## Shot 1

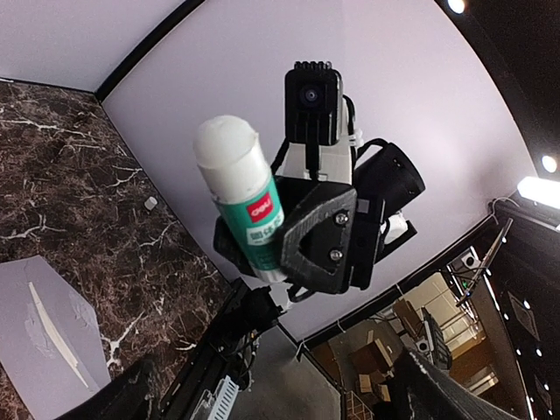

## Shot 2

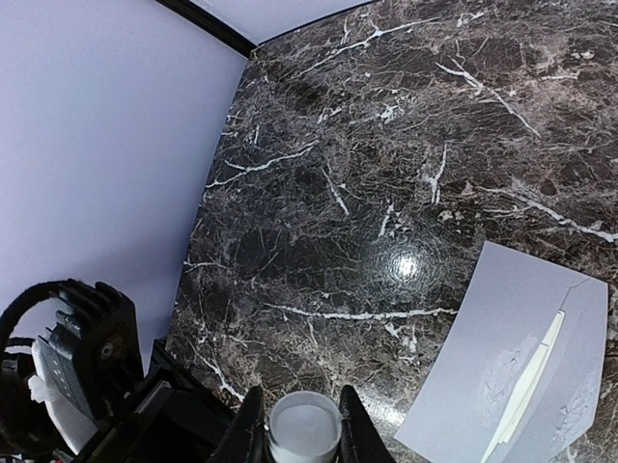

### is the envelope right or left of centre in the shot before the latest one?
left

